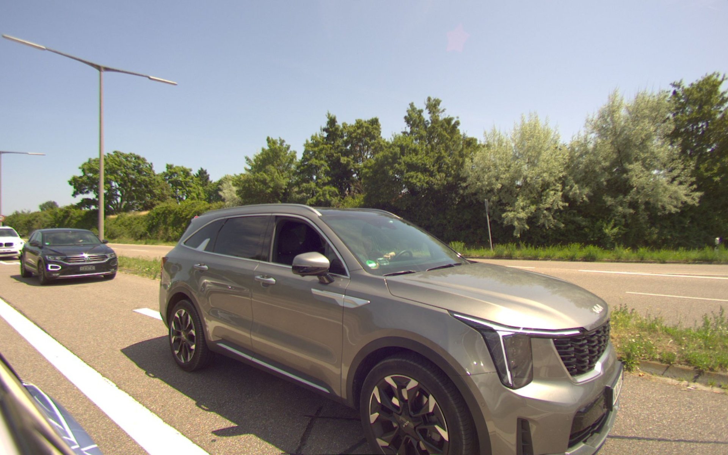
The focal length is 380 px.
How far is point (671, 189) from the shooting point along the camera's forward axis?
19.1 m

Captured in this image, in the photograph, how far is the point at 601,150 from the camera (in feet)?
66.8

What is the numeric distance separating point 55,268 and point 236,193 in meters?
20.8

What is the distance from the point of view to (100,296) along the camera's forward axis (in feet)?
28.0

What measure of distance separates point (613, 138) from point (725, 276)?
1370cm

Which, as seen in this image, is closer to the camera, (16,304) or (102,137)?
(16,304)

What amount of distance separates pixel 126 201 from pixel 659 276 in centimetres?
6776

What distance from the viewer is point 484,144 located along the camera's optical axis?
24362mm

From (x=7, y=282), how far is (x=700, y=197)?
28747mm

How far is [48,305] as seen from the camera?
7.54 meters

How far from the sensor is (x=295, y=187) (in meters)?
30.4

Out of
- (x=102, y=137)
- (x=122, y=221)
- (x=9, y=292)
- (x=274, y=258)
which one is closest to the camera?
(x=274, y=258)

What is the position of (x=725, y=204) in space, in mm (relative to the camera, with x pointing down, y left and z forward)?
(-1183, -20155, 20782)

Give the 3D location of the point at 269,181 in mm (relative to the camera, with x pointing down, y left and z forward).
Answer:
(-3360, 6913, 29485)

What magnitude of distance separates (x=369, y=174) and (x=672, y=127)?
1690cm

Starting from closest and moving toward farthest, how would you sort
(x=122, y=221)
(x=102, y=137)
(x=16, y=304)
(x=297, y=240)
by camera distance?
1. (x=297, y=240)
2. (x=16, y=304)
3. (x=102, y=137)
4. (x=122, y=221)

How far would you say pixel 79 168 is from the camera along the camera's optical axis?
54.8m

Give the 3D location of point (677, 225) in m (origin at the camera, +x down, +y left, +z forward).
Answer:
(-0.04, -17.23, 20.45)

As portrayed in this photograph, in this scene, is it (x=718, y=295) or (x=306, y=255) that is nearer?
(x=306, y=255)

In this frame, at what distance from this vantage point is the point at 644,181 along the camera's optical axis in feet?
64.0

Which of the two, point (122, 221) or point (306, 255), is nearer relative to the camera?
point (306, 255)

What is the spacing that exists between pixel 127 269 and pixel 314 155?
1893 centimetres

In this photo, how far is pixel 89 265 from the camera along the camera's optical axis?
35.7ft
